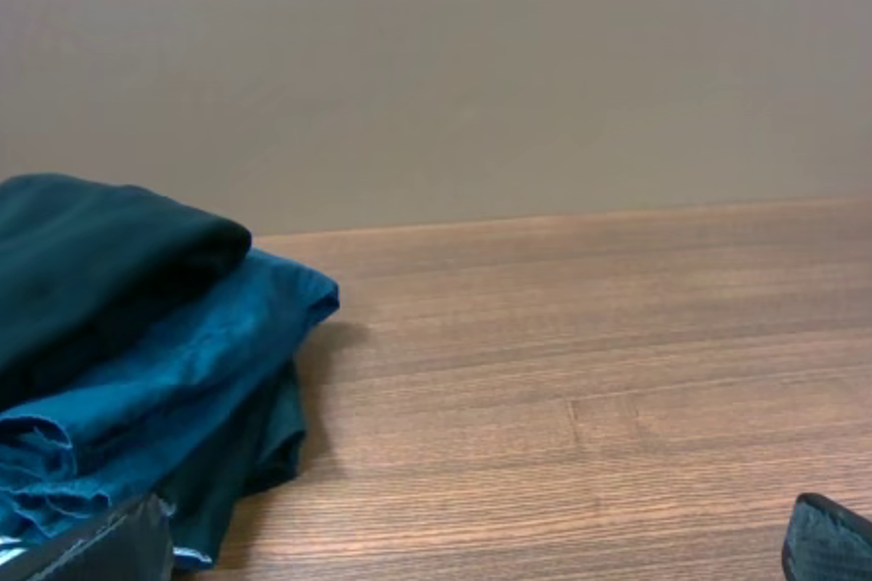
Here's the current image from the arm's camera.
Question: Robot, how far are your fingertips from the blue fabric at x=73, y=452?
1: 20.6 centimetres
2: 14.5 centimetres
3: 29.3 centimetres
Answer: 1

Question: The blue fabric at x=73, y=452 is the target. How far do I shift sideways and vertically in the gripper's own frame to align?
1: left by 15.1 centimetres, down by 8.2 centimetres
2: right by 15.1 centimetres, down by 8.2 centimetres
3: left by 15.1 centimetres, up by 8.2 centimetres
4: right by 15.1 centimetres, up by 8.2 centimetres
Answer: 1

